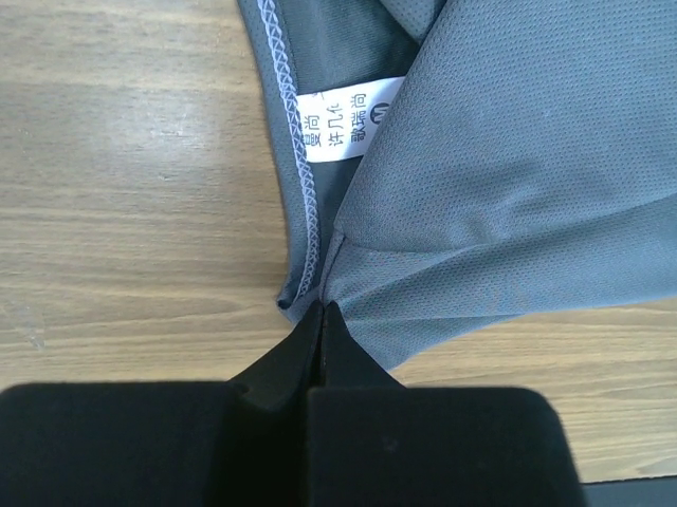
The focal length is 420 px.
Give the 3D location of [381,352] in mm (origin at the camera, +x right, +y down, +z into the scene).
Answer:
(17, 40, 175)

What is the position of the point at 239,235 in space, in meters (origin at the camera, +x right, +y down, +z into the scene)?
(-0.035, -0.008, 0.144)

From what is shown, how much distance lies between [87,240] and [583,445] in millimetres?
308

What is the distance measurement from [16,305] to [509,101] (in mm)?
181

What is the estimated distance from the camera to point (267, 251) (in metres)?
0.15

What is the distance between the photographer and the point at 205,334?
0.17m

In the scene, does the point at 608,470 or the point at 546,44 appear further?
the point at 608,470

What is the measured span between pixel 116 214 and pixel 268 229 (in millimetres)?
49

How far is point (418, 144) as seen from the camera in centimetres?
12.3

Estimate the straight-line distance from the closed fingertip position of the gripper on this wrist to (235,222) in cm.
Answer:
4.4

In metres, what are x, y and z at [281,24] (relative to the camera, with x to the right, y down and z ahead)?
(-0.016, -0.061, 0.108)

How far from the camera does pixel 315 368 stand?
94 millimetres

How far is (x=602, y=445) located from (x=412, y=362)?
0.585 feet

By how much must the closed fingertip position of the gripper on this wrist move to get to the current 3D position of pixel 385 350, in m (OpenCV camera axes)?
(0.025, 0.020, 0.025)

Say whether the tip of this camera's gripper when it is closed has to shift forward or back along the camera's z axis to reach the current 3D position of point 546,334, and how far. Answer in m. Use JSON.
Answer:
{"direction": "forward", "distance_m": 0.049}

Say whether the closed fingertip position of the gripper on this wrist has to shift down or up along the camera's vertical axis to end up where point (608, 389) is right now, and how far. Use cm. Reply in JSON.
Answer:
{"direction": "down", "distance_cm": 5.6}

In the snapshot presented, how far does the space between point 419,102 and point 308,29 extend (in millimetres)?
36

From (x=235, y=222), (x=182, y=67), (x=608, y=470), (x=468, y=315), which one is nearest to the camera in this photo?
(x=182, y=67)

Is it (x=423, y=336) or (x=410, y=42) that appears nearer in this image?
(x=410, y=42)

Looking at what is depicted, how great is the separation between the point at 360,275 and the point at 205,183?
2.36 inches

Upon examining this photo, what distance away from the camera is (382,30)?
114 mm

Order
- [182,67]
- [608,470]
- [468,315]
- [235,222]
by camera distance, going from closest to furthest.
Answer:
[182,67]
[235,222]
[468,315]
[608,470]

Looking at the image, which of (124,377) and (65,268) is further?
(124,377)

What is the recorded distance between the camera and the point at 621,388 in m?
0.24

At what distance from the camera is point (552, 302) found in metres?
0.17

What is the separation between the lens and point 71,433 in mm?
31

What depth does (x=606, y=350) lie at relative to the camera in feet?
0.70
